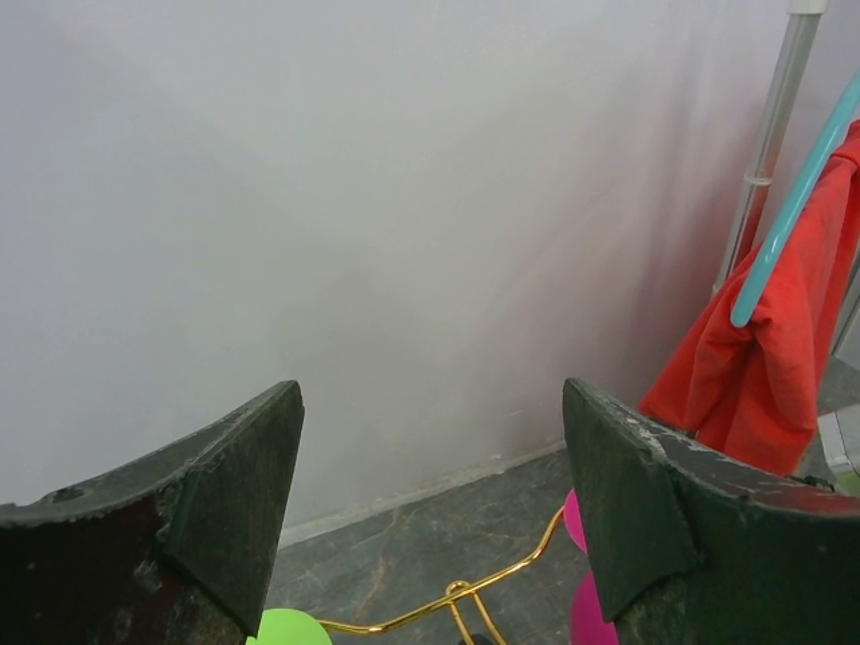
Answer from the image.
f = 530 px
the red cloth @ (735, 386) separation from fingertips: 0.377 metres
